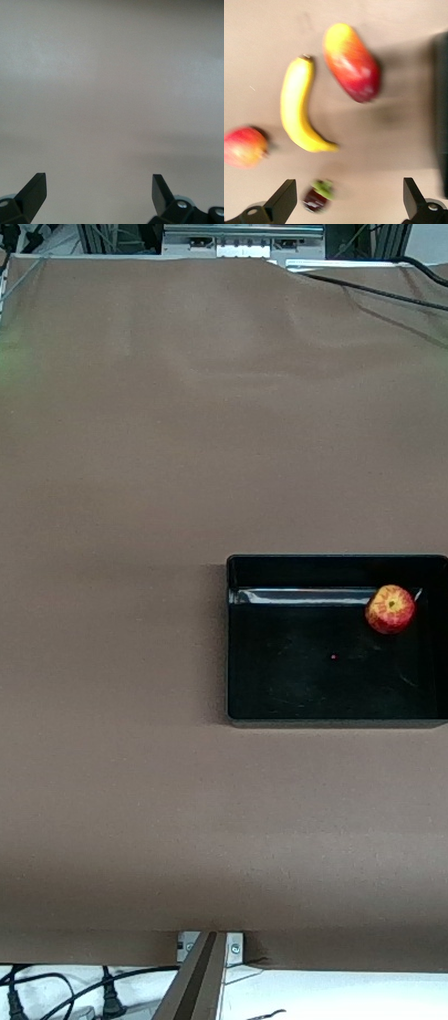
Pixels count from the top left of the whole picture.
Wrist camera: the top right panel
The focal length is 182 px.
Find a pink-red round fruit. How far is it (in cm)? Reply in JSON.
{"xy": [240, 147], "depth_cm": 33.3}
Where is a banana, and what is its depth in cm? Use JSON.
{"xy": [298, 112], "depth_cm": 32.1}
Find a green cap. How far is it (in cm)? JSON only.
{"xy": [323, 189], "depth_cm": 40.4}
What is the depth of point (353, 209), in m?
0.454
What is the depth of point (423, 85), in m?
0.304
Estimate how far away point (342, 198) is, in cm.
44.1
